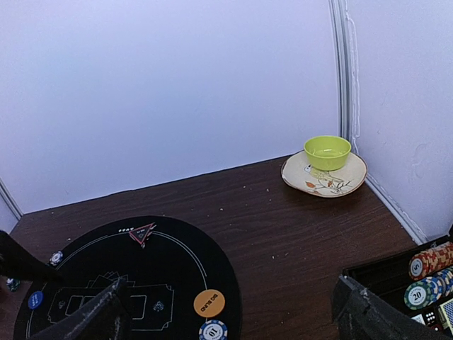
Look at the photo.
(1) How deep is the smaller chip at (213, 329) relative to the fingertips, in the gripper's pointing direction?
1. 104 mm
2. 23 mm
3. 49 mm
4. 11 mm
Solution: 1
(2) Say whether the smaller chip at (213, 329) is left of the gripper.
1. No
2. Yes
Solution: 2
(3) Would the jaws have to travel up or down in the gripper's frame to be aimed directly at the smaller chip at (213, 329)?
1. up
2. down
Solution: 2
